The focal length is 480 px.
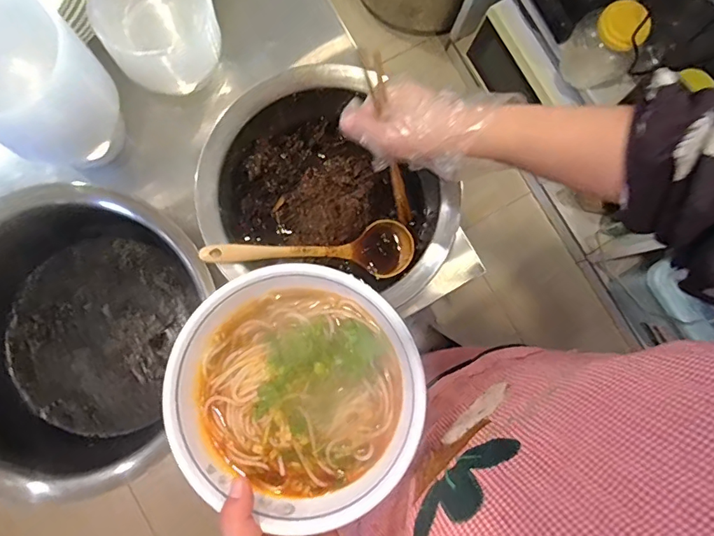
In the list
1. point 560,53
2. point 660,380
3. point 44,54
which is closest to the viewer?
point 660,380

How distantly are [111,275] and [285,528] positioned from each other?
0.399m

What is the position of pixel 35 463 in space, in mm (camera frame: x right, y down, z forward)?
(-347, 211, 515)

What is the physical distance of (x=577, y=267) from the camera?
4.721ft

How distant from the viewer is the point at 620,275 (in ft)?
4.176

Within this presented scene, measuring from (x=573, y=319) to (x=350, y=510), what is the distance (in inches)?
49.61

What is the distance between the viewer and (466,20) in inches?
49.83

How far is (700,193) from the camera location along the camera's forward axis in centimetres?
32.6

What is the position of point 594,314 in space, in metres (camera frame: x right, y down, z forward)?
(0.705, 0.139, 1.423)

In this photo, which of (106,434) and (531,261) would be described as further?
(531,261)

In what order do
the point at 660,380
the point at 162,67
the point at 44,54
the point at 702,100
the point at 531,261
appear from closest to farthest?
the point at 660,380 < the point at 702,100 < the point at 44,54 < the point at 162,67 < the point at 531,261

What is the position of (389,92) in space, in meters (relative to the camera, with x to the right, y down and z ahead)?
(0.029, -0.161, 0.438)

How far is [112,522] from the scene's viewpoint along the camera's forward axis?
1297 mm

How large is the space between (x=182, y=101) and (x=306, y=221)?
272 millimetres

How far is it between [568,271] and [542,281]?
0.083 meters

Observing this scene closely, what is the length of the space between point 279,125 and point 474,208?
92.8cm

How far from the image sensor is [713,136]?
0.323 meters

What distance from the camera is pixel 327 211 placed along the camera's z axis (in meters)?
0.576

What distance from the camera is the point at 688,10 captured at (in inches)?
40.29

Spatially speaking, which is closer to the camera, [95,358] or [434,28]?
[95,358]

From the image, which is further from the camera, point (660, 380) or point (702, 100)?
point (702, 100)

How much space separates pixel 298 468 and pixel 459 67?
1323 millimetres

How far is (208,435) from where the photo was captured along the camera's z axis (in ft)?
1.266
